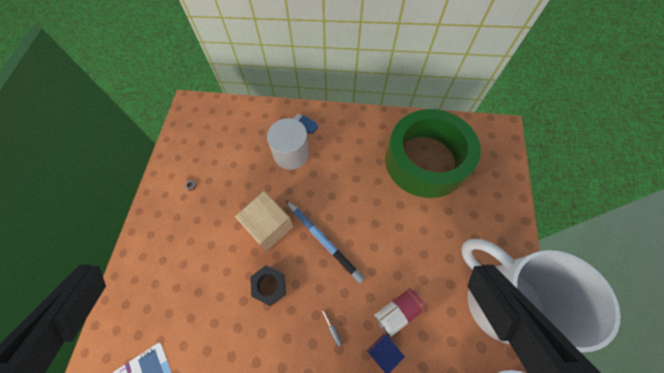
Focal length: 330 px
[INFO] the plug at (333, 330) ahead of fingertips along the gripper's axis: 17.4 cm
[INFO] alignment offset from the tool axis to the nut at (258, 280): left by 3.5 cm, then down by 23.6 cm
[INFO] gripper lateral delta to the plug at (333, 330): right by 5.0 cm
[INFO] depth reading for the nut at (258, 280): 39.4 cm
